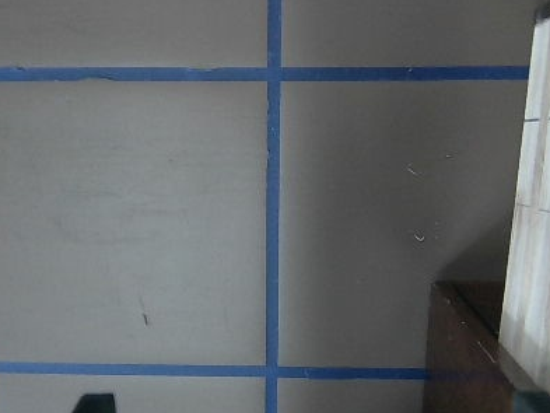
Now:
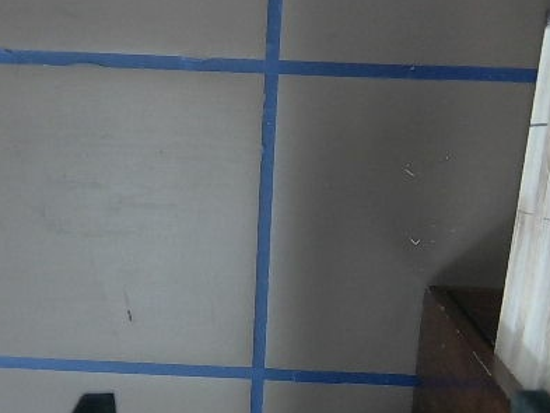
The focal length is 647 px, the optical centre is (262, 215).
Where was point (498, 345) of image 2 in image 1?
[502, 334]
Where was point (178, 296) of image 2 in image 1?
[191, 298]
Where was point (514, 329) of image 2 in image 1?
[516, 318]
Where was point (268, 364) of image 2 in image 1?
[280, 362]
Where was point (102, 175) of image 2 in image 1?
[115, 185]
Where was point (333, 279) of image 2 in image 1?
[341, 277]
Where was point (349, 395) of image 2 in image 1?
[361, 390]
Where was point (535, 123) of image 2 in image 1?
[528, 119]
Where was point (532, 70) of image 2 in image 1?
[526, 68]
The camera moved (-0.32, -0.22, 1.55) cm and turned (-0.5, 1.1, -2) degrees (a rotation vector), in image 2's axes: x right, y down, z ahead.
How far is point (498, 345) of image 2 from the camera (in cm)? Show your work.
Same point in image 1: (502, 334)
Lens distortion: small
Corrected for the turn = (502, 334) rotated by (0.5, -1.1, 2) degrees = (483, 335)
Shift in x = 483 - 498 = -15 px
Pixels from centre = 483 - 262 = 221 px
Depth = (focal length * move right - pixels from centre * move ahead) / shift = (647 * (-0.32) - 221 * 1.55) / (-15) = (-207.04 - 342.55) / (-15) = -549.59 / (-15) = 36.6 cm
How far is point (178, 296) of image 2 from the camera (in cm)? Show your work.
Same point in image 1: (191, 298)
Lens distortion: small
Corrected for the turn = (191, 298) rotated by (0.5, -1.1, 2) degrees = (176, 290)
Shift in y = 290 - 296 = -6 px, too small to triangulate
Depth by eye ≈ 49.7 cm
